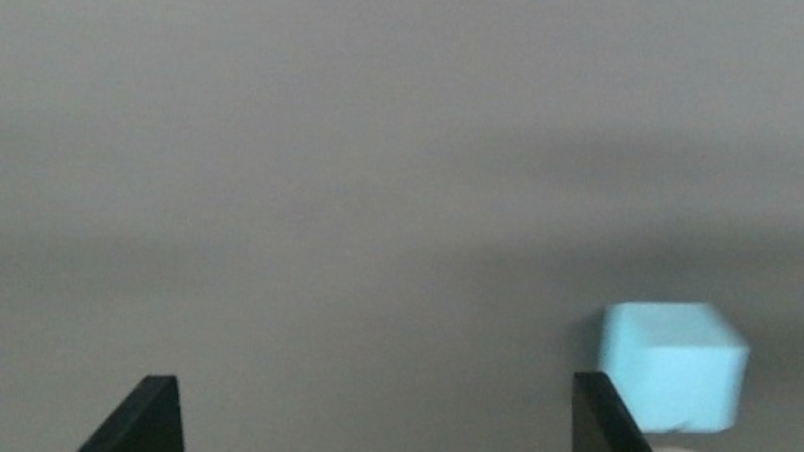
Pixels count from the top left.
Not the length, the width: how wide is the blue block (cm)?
9

